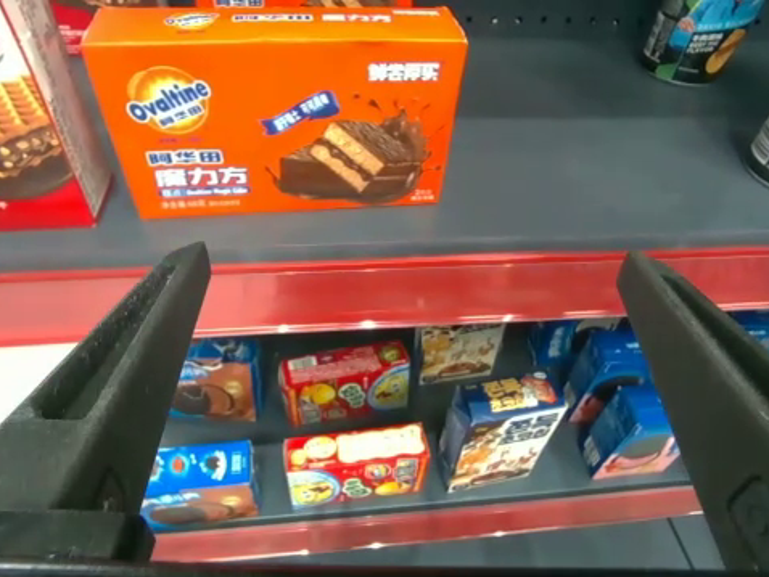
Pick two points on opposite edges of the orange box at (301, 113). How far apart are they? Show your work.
True size ~ 16.4 cm
Endpoints: (103, 113), (454, 113)
Size in the image = 454 - 103 = 351 px
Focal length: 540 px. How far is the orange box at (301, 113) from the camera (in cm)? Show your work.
Depth = focal length * true size / size in the image = 540 * 16.4 / 351 = 25.2 cm
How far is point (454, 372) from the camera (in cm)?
68.2
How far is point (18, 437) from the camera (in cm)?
7.4
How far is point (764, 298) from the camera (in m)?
0.343
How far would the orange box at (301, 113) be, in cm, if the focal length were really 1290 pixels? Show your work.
Depth = focal length * true size / size in the image = 1290 * 16.4 / 351 = 60.3 cm
